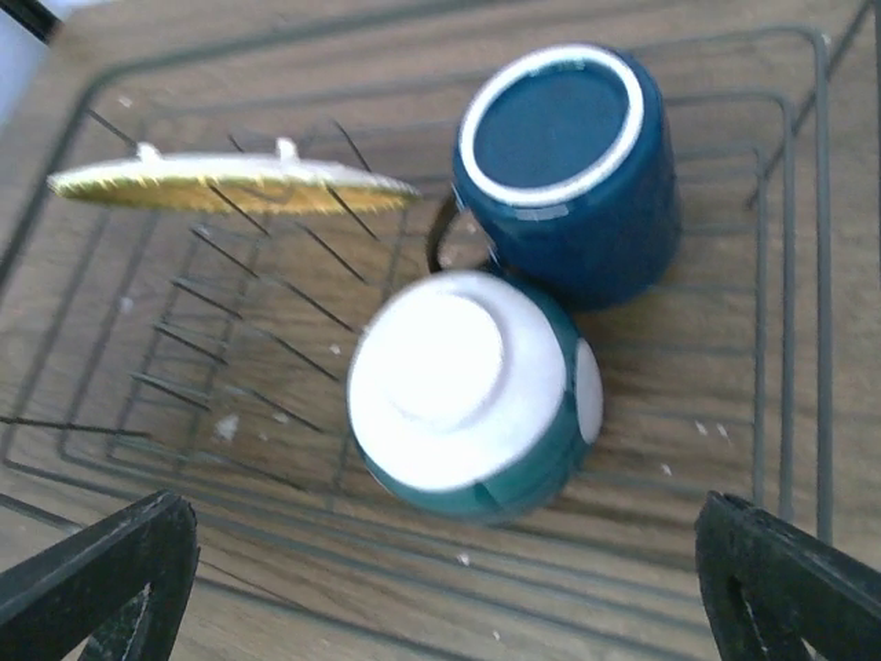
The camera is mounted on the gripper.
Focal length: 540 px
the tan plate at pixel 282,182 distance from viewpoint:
21.4 cm.
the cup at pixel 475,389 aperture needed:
10.9 cm.
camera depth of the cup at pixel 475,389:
20.0 cm.
